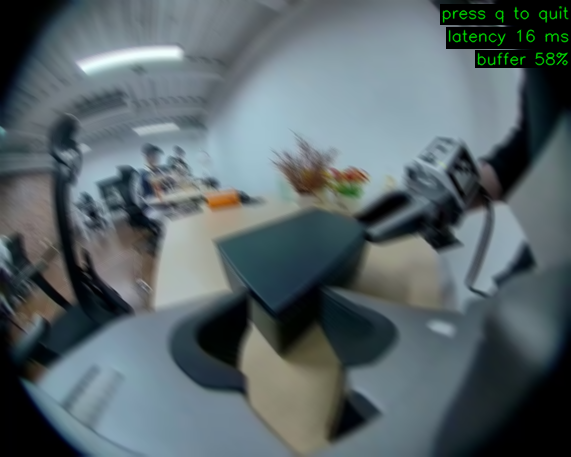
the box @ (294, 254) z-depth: 11.6 cm
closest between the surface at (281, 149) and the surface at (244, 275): the surface at (244, 275)
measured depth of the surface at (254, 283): 9.3 cm
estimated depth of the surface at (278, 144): 131.8 cm
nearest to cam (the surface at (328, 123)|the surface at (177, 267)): the surface at (177, 267)
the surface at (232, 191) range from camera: 64.0 cm
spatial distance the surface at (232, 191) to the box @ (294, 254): 62.6 cm
